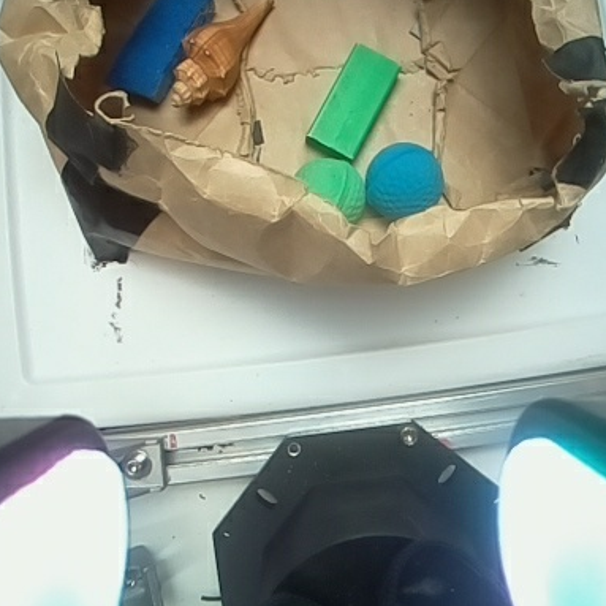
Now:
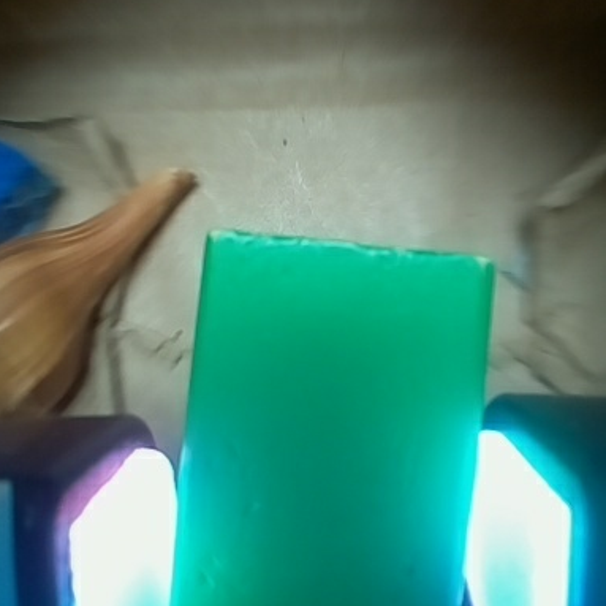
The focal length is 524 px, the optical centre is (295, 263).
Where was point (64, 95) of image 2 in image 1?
out of view
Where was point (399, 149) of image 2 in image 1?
out of view
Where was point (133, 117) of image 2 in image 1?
out of view
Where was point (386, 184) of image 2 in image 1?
[355, 0]
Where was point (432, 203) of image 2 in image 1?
[376, 7]
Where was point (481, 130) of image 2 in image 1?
out of view
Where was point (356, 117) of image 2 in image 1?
out of view
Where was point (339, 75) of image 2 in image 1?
out of view
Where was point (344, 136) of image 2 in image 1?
out of view
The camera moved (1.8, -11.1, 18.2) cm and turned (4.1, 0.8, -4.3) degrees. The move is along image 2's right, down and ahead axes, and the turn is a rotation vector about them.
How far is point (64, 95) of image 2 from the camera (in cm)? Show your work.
In image 1: out of view, so can't triangulate
Depth by eye ≈ 13.5 cm
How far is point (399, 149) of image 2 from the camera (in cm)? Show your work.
In image 1: out of view, so can't triangulate
Depth by eye ≈ 13.7 cm
